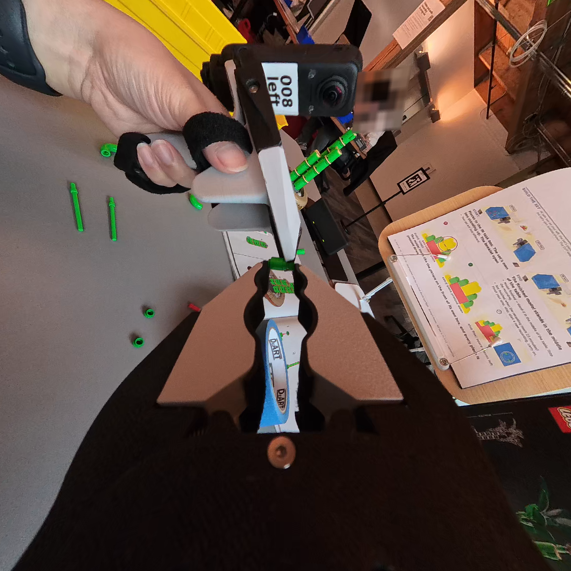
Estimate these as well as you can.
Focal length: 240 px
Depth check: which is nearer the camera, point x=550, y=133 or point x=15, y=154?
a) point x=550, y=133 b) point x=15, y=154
b) point x=15, y=154
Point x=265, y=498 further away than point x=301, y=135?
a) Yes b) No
b) No
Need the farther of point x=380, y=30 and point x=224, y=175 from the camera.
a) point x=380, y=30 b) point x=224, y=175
a) point x=380, y=30
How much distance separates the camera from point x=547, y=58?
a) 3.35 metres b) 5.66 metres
a) 3.35 metres
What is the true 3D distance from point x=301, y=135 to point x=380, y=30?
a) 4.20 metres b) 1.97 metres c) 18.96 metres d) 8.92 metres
a) 4.20 metres
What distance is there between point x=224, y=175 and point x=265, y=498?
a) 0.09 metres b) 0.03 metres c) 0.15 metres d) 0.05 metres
c) 0.15 metres
